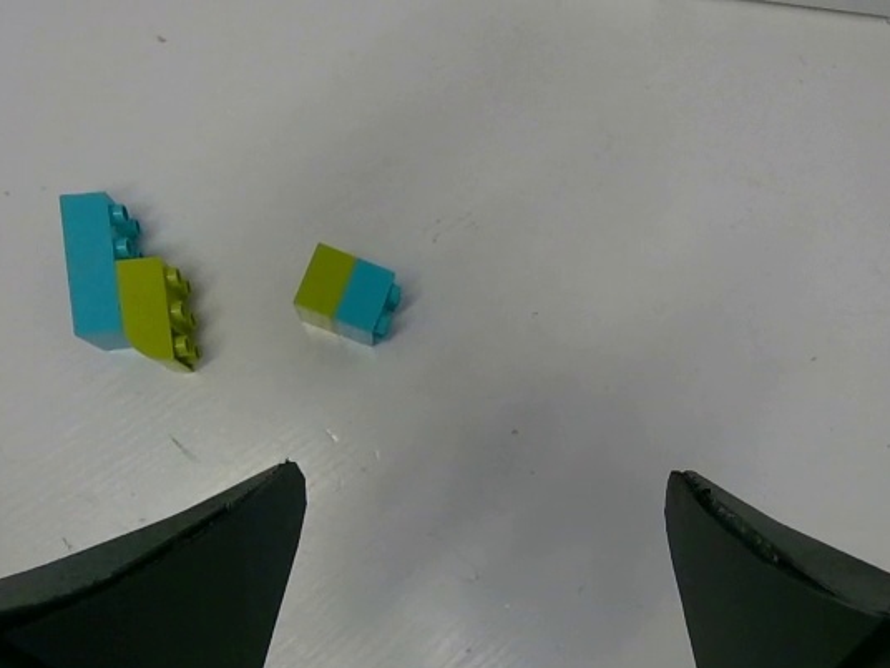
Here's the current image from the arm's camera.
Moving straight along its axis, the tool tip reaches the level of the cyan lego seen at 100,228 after 6.1 inches.
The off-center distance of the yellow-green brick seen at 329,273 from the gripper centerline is 3.1 inches to the left.
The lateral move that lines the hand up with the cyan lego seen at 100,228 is 6.9 inches to the left.
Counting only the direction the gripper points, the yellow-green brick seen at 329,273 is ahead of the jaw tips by 6.1 inches.
